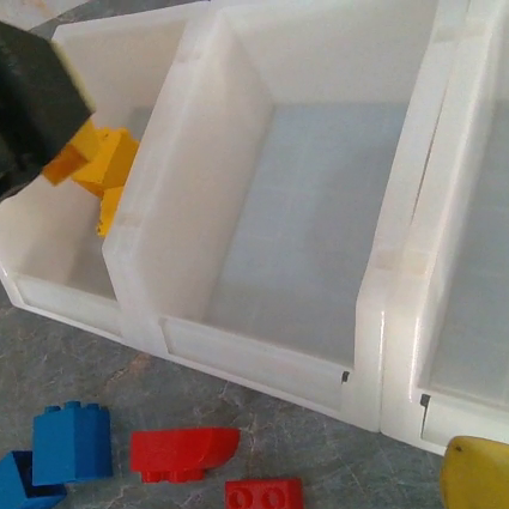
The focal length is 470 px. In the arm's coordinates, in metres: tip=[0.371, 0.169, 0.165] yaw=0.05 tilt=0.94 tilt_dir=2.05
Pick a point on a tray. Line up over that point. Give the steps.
Tray: at (236, 355)
Spot straight below the gripper: (365, 463)
Offset right in the picture ≈ -0.043 m
Offset up in the picture ≈ 0.047 m
Picture right, in the arm's axes = (cos(yaw), sin(yaw)) = (cos(0.05), sin(0.05)) = (0.999, 0.050)
Picture up, in the arm's axes = (-sin(yaw), cos(yaw)) = (-0.050, 0.999)
Move = offset right × picture right + offset up × picture up = -0.043 × (0.999, 0.050) + 0.047 × (-0.050, 0.999) = (-0.045, 0.045) m
Target = tip + move = (0.371, 0.169) + (-0.045, 0.045) = (0.326, 0.214) m
Distance to move = √((-0.045)² + 0.045²) = 0.064 m
Lined up to begin with (within 0.02 m)? 0.064 ≥ 0.02, so no
